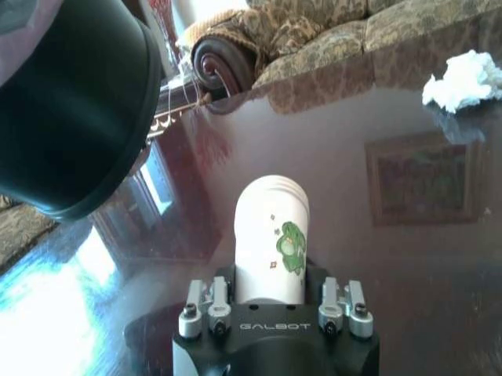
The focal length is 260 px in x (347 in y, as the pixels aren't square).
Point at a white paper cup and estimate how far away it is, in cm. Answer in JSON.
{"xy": [269, 236], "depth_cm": 20.6}
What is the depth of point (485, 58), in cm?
36.8
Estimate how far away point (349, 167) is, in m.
0.392
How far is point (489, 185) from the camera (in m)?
0.274
